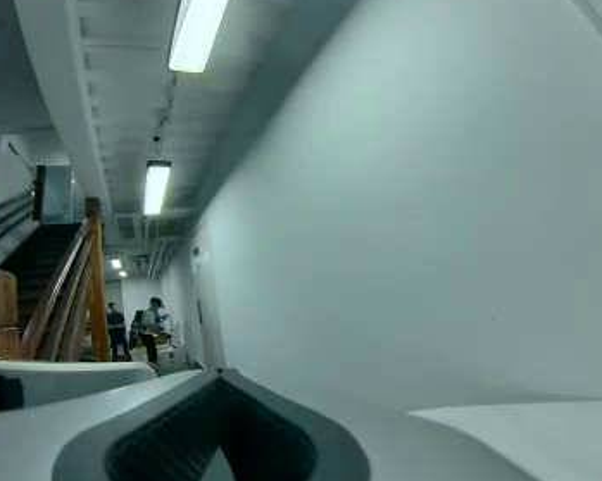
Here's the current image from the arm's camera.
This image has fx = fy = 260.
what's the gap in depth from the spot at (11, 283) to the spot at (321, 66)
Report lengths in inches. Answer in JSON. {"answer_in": 27.6}
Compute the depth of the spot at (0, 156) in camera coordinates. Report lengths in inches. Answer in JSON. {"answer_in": 79.1}
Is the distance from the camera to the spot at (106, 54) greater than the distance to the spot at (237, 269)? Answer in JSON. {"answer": false}
